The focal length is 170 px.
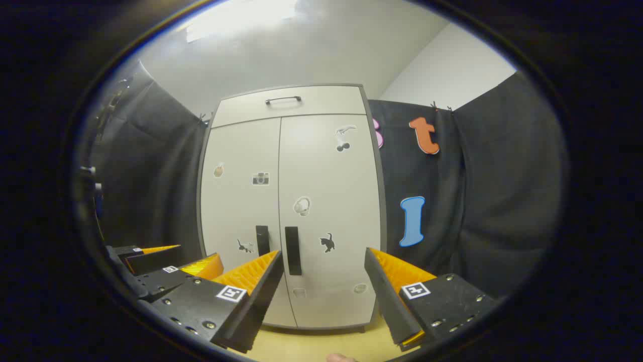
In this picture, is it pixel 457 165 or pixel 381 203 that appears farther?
pixel 457 165

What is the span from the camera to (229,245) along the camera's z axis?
359mm

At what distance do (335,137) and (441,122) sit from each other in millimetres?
852

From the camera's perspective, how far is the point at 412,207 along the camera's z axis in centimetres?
74.1

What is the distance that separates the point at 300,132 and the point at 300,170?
0.13 metres

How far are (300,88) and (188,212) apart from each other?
76.1 cm

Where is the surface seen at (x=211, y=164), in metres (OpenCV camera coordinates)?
(-0.324, -0.069, 0.385)

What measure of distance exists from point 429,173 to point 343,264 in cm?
72.3

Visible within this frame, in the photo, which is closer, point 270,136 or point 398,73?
point 270,136

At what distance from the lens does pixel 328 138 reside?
41.4 cm

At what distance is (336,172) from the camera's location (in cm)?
39.4

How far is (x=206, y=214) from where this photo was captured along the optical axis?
0.36 metres

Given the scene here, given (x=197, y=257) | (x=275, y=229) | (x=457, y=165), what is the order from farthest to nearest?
1. (x=457, y=165)
2. (x=197, y=257)
3. (x=275, y=229)

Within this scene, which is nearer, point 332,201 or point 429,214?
point 332,201

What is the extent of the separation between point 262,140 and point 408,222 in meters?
0.79

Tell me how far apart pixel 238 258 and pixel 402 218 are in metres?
0.75

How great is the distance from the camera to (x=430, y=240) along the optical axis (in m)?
0.71

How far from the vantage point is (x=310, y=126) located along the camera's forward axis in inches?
16.75

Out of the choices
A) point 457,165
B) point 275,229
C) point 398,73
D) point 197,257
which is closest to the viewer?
point 275,229

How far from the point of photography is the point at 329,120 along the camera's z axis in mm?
429

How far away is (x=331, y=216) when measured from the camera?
1.231ft

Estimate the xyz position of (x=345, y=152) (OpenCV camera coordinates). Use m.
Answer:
(0.059, -0.095, 0.404)

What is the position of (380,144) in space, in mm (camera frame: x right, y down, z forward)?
(312, -249, 806)
